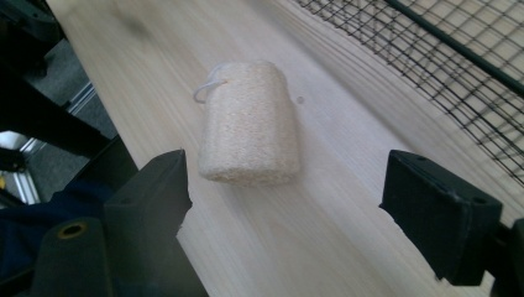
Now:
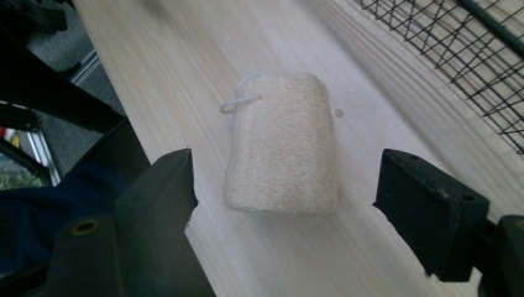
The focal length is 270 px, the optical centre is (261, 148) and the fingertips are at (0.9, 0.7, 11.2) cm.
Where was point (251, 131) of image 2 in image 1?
[219, 108]
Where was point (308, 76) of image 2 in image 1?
[265, 61]
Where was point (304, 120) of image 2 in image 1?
[263, 95]
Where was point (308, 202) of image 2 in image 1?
[269, 160]
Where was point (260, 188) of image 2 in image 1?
[226, 151]
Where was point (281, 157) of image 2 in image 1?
[244, 125]
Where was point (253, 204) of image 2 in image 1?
[221, 164]
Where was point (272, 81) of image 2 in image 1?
[234, 67]
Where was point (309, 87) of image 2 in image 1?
[266, 70]
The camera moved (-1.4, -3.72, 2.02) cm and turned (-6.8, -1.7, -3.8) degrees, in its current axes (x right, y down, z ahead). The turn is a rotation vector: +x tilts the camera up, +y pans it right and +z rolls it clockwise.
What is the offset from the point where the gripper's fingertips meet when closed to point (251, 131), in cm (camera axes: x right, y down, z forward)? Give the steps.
Match in image 1: (219, 108)
Lens distortion: small
With the camera's turn undone = (219, 108) rotated by (6.8, 1.7, 3.8) degrees = (230, 72)
Disparity in y = 72 - 131 = -59 px
Pixels from centre = 72 - 148 = -76 px
Depth = (focal length * move down - pixels from centre * move ahead) / disparity = (270 * (-3.72) - (-76) * 2.02) / (-59) = (-1004.4 - (-153.52)) / (-59) = -850.88 / (-59) = 14.4 cm
Right of the camera = (x - centre x) * depth / focal length = (251 - 261) * 14.4 / 270 = -0.5 cm
Down from the camera = (y - centre y) * depth / focal length = (131 - 148) * 14.4 / 270 = -0.9 cm
From the fingertips = (right, down, depth) - fingertips = (-0.5, -0.9, 14.4) - (0.9, 0.7, 11.2) = (-1.4, -1.6, 3.2) cm
Would closing now pinch that exact spot? no
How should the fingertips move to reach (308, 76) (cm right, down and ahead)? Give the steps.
Match in image 1: (265, 61)
Lens distortion: small
With the camera's turn undone = (265, 61) rotated by (6.8, 1.7, 3.8) degrees = (281, 25)
Disparity in y = 25 - 76 = -51 px
Pixels from centre = 25 - 148 = -123 px
Depth = (focal length * move down - pixels from centre * move ahead) / disparity = (270 * (-3.72) - (-123) * 2.02) / (-51) = (-1004.4 - (-248.46)) / (-51) = -755.94 / (-51) = 14.8 cm
Right of the camera = (x - centre x) * depth / focal length = (308 - 261) * 14.8 / 270 = 2.6 cm
Down from the camera = (y - centre y) * depth / focal length = (76 - 148) * 14.8 / 270 = -3.9 cm
From the fingertips = (right, down, depth) - fingertips = (2.6, -3.9, 14.8) - (0.9, 0.7, 11.2) = (1.7, -4.6, 3.6) cm
Would closing now pinch that exact spot? no
